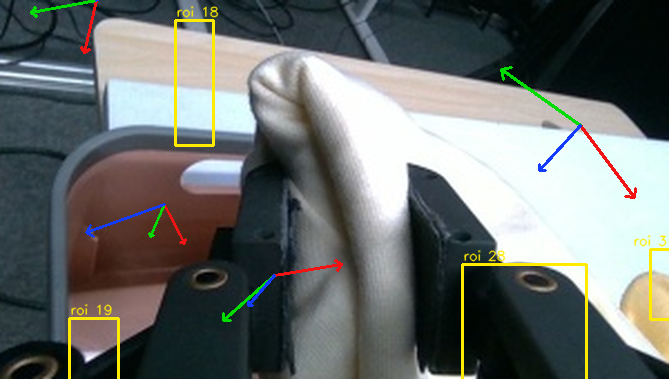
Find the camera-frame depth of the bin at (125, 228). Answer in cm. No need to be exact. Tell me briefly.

23 cm or so.

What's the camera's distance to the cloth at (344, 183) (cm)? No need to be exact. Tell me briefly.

Around 9 cm.

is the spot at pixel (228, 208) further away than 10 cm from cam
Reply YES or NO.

YES

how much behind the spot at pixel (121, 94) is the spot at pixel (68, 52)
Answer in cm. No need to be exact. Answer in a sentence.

It's 88 cm deeper.

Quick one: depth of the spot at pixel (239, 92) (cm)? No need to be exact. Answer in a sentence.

That's 41 cm.

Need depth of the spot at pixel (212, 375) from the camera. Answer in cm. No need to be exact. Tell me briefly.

Roughly 5 cm from the viewpoint.

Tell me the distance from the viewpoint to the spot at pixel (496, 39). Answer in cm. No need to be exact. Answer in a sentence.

Its depth is about 264 cm.

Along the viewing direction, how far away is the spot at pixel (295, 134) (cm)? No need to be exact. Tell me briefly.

10 cm, roughly.

